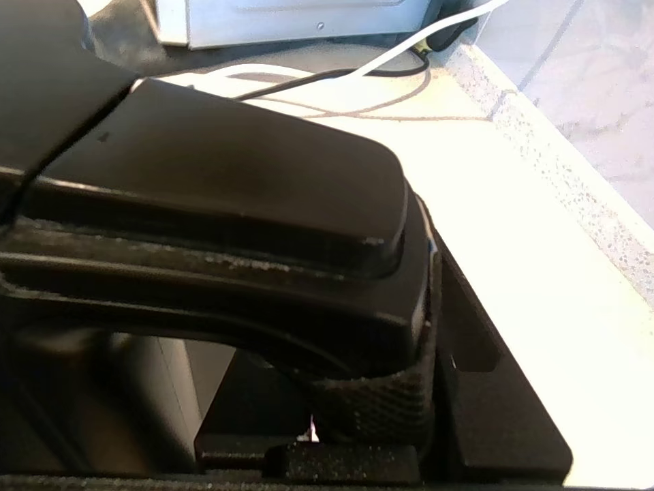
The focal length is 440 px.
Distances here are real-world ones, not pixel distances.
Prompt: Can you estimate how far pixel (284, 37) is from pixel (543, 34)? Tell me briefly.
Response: I get 11.4 inches.

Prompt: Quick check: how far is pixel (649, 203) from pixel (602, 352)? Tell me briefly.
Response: Around 6.1 inches.

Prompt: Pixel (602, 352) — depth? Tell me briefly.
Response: Depth: 15.2 inches.

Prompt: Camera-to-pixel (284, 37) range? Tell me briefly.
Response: Close to 20.4 inches.

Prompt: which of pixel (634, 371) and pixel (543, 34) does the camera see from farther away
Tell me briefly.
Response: My answer is pixel (543, 34).

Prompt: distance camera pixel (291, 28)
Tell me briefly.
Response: I'd estimate 20.2 inches.

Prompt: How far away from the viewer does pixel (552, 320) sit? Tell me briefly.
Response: Somewhere near 15.6 inches.

